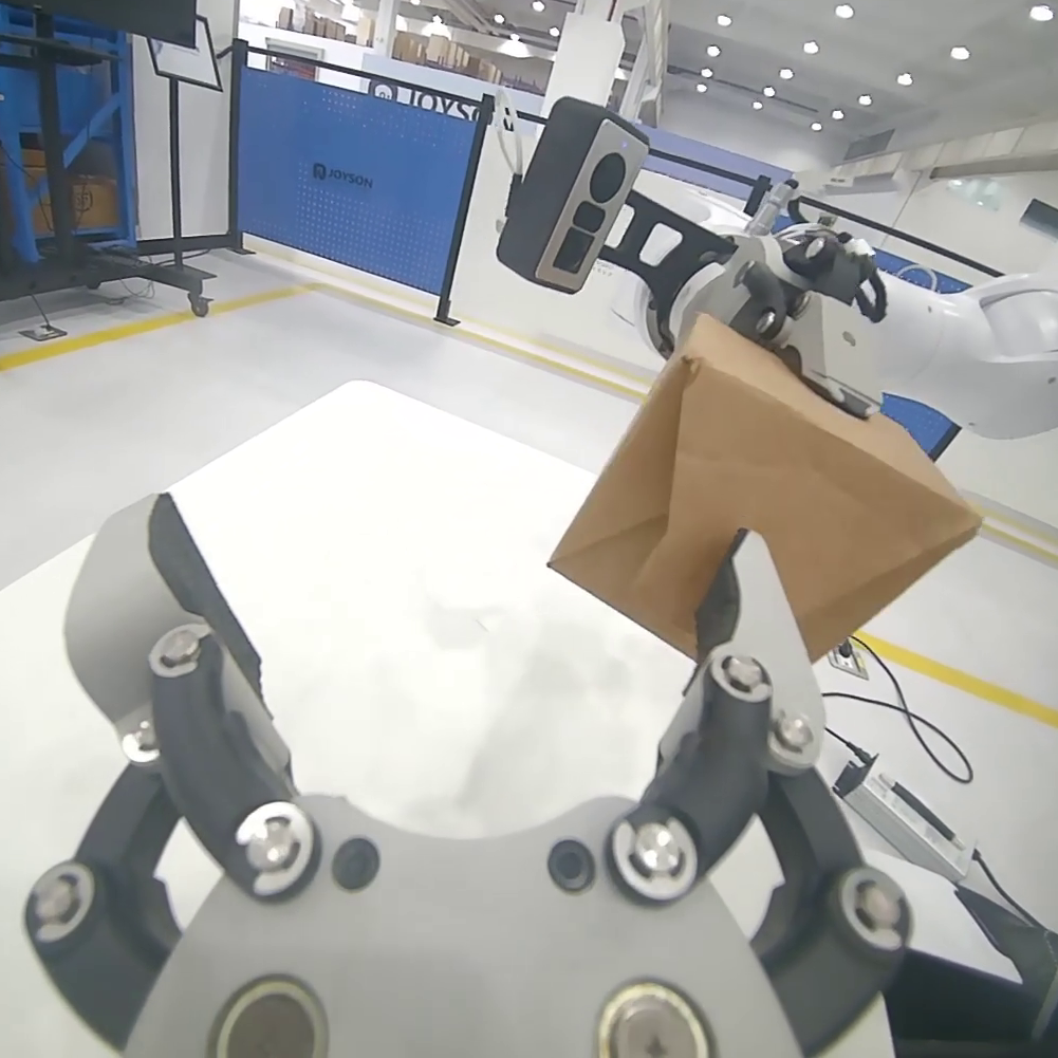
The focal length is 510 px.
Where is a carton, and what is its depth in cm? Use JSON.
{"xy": [776, 494], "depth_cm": 12.5}
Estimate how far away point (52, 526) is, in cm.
113.0
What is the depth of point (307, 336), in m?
2.415
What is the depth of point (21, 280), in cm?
179.7
